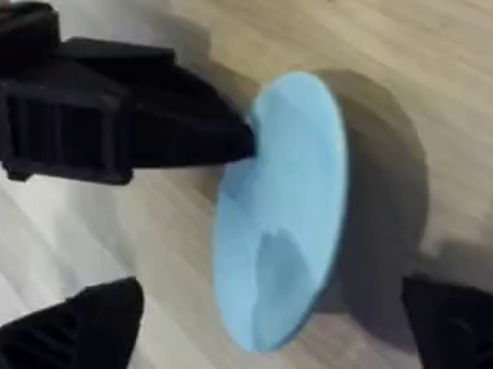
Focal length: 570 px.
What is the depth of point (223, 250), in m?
0.27
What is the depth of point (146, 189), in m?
0.34
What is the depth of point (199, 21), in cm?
28.0
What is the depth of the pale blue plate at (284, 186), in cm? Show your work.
Physical size ≈ 10.9 cm
Edges: (261, 350), (300, 73)
Size in pixels = √((300 - 261)² + (350 - 73)²) = 280 px
Depth = focal length · physical size / size in pixels = 570 · 10.9 / 280 = 22.2 cm
